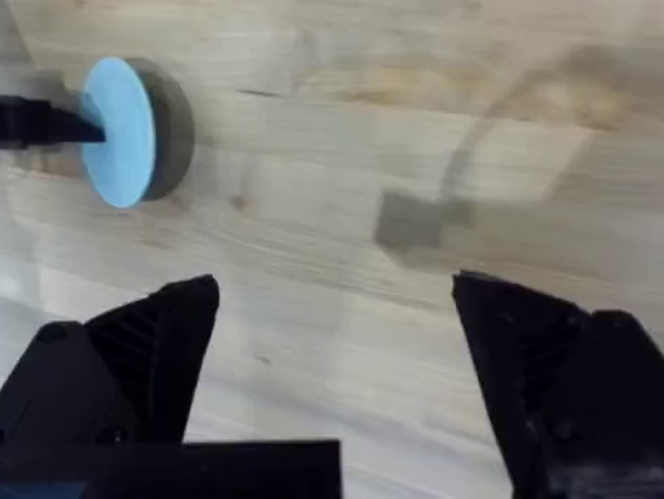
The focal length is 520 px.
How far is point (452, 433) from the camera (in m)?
0.380
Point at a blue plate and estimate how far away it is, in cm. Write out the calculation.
Location: (119, 160)
Edges: (116, 58), (120, 207)
Apparent size = sqrt((120 - 116)^2 + (207 - 58)^2) = 149 px
Physical size: about 11.4 cm
Distance = focal length * physical size / apparent size = 520 * 11.4 / 149 = 39.8 cm
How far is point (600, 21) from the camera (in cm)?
29.8
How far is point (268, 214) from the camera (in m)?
0.398
